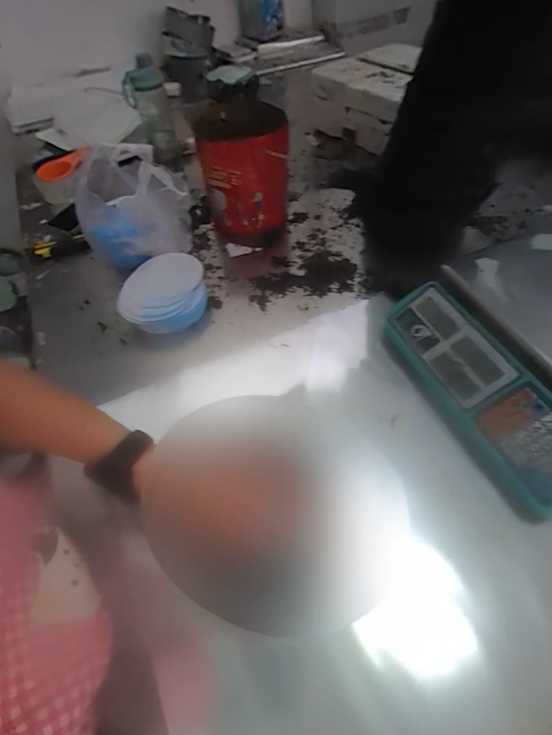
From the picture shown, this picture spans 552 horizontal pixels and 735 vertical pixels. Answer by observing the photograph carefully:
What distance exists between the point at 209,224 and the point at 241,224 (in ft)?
0.254

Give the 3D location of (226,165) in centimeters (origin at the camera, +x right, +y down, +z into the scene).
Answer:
(-8.5, -35.0, 66.8)

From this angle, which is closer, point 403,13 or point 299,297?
point 299,297

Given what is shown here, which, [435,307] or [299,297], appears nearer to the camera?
[435,307]

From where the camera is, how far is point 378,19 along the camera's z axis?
124.3 cm

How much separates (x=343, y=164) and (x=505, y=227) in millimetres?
383

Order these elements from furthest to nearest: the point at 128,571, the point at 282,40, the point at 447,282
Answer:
the point at 282,40, the point at 447,282, the point at 128,571

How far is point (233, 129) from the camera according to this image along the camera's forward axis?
0.710 meters

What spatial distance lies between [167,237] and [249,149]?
0.203 metres

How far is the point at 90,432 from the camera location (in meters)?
0.370

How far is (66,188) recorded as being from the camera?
853mm

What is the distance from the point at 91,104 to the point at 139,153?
69.0 centimetres

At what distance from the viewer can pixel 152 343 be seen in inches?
24.69

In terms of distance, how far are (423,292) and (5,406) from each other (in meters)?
0.523

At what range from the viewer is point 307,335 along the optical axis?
2.006 ft

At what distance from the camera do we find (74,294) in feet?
2.303

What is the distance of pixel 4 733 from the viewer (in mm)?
183

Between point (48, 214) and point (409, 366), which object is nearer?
point (409, 366)

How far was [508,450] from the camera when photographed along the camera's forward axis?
453mm

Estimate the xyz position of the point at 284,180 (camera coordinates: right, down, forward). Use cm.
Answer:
(1.4, -33.4, 68.9)

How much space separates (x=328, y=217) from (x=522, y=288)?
40.8 cm

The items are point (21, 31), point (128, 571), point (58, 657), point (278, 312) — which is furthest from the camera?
point (21, 31)

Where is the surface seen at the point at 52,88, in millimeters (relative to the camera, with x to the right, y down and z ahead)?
(-661, -825, 1142)
